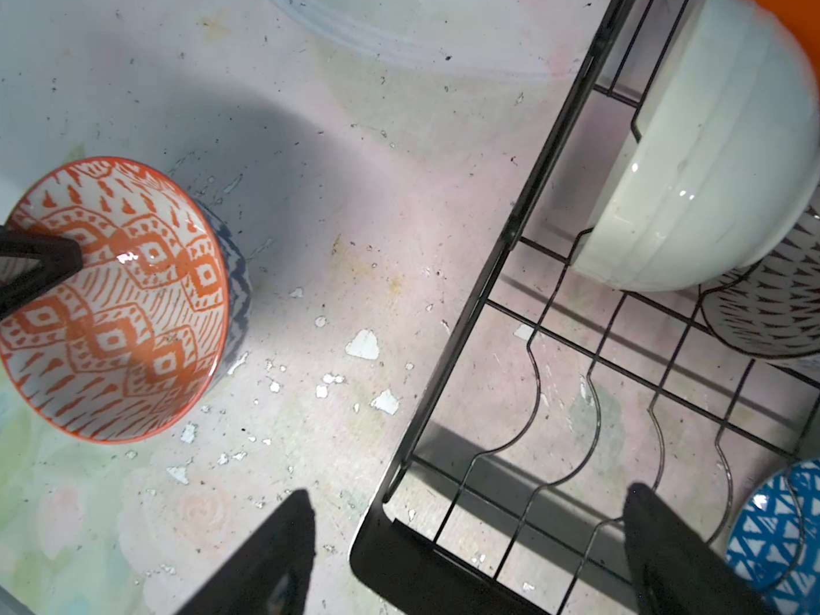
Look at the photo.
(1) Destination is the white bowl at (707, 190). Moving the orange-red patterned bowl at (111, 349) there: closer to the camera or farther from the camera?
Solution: closer
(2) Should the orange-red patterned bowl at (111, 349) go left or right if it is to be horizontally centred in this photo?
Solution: right
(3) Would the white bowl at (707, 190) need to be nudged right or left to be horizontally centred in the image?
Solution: left
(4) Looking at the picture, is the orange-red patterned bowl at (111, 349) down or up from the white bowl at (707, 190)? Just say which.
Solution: down
